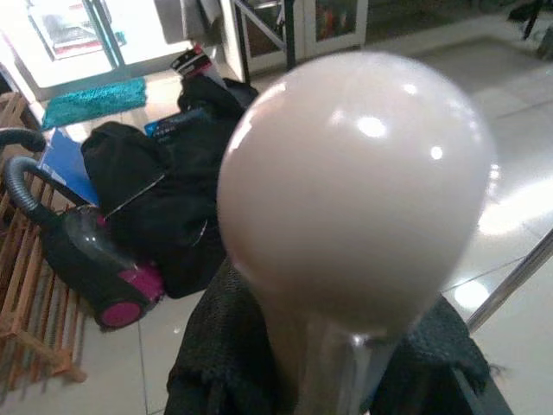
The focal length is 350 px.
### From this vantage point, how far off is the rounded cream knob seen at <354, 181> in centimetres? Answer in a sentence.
I'd estimate 5.1 centimetres.

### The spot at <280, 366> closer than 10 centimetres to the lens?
yes

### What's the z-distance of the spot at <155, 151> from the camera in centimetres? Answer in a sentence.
It's roughly 85.3 centimetres from the lens.

